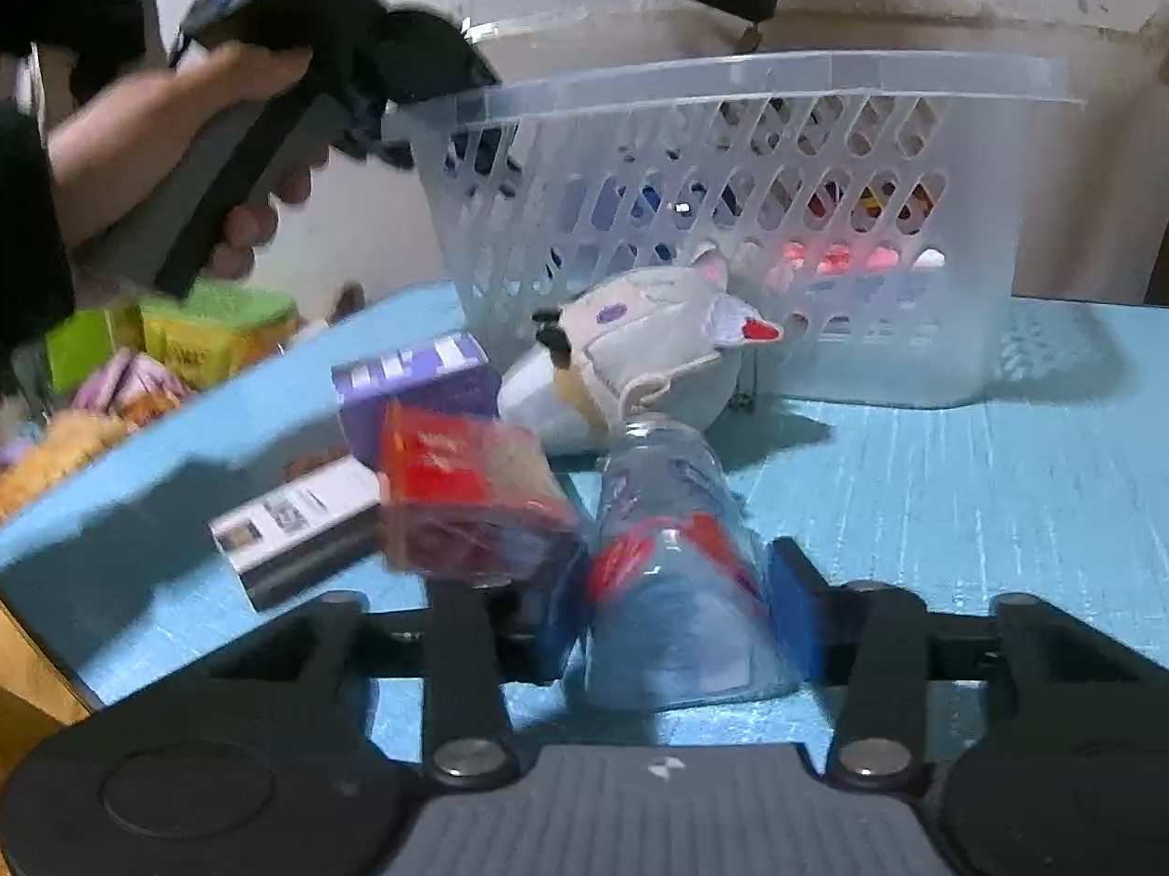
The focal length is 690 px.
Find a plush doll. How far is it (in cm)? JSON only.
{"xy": [662, 337], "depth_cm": 21.0}
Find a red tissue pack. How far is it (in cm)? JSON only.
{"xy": [476, 505], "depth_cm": 15.6}
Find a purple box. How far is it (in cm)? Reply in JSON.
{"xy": [445, 375], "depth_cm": 22.1}
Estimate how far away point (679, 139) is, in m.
0.23
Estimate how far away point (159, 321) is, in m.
0.89
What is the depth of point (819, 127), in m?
0.21
